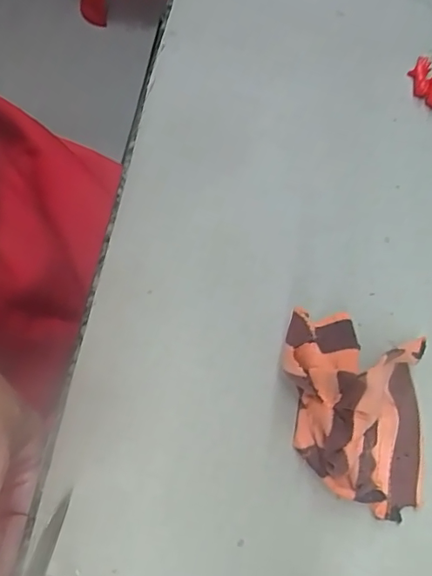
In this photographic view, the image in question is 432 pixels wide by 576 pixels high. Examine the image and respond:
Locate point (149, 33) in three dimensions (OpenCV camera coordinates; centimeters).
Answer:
(-14.7, -56.0, 113.3)

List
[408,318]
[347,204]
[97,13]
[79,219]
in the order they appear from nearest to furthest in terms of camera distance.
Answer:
[408,318] → [347,204] → [79,219] → [97,13]

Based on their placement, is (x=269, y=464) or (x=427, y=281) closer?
(x=269, y=464)

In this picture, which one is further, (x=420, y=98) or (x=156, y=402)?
(x=420, y=98)

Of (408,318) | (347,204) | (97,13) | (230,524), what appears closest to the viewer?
(230,524)

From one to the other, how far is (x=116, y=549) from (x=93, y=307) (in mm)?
104

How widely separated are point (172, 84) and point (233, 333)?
140mm

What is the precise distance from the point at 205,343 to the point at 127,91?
126.6 centimetres

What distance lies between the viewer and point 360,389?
0.186m

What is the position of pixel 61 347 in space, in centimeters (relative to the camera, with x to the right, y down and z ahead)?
(-10.7, 4.1, 35.0)

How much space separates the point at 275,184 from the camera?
26.8 cm

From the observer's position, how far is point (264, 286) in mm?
241

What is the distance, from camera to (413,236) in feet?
0.816

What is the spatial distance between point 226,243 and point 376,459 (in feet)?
0.394

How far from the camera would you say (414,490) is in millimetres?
209

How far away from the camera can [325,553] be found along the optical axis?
0.666ft

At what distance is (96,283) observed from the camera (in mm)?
246

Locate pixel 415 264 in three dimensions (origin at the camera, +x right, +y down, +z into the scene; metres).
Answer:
(0.095, -0.011, 0.242)

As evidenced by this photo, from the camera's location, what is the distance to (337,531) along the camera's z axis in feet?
0.674

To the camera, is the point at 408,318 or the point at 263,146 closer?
the point at 408,318

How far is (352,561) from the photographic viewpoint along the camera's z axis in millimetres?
202

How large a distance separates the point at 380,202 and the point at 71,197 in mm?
216

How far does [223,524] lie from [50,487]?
0.243 feet
